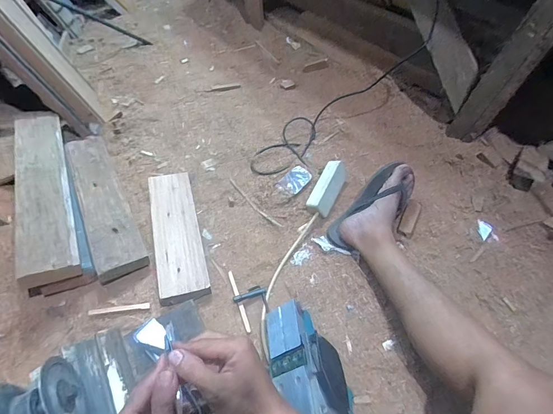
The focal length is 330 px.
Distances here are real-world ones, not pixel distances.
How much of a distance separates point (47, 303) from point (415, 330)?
2.544ft

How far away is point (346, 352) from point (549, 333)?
0.416 metres

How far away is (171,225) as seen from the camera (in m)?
0.837

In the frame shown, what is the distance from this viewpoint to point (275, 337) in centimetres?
61.2

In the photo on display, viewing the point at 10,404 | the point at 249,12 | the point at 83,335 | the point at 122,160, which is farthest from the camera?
the point at 249,12

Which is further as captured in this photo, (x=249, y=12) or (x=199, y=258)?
(x=249, y=12)

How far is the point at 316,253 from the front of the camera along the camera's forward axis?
811 mm

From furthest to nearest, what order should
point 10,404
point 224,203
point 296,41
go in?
point 296,41
point 224,203
point 10,404

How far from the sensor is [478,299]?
2.365 ft

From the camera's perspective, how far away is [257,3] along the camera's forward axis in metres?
1.612

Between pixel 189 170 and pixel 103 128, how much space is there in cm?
41.3

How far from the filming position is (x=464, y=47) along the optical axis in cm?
87.0

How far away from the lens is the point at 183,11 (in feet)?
6.752

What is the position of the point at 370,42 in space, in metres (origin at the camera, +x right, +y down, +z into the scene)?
(0.359, -0.630, 1.271)

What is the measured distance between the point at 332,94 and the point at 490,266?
2.601 ft

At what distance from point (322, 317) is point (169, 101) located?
101.0 cm

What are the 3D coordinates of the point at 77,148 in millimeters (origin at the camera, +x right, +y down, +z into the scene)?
(-636, -187, 1059)

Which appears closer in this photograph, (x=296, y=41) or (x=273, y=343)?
(x=273, y=343)

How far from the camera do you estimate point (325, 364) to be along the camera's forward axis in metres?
0.529

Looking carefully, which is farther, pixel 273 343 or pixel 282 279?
pixel 282 279

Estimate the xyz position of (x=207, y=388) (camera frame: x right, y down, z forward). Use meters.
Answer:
(-0.068, 0.180, 0.328)

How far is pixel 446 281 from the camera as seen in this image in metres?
0.744

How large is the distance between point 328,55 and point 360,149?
0.554 m
